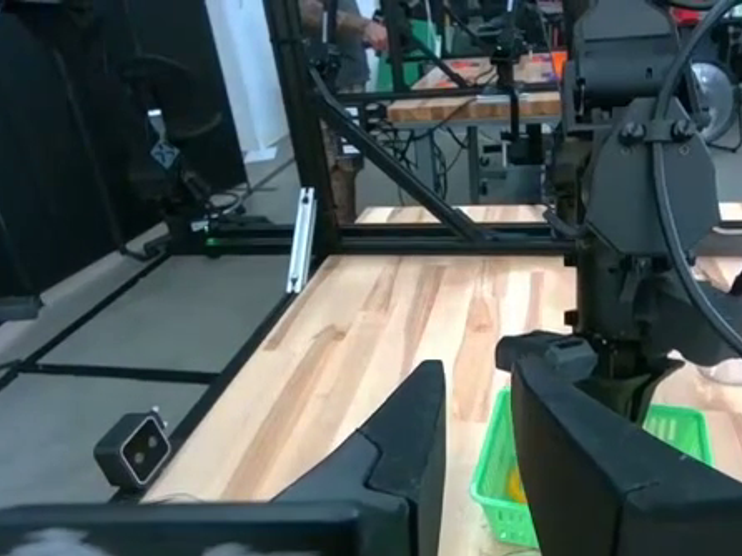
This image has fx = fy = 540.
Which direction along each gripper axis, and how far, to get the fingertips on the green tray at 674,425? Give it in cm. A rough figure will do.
17 cm to the right / 18 cm down / 25 cm forward
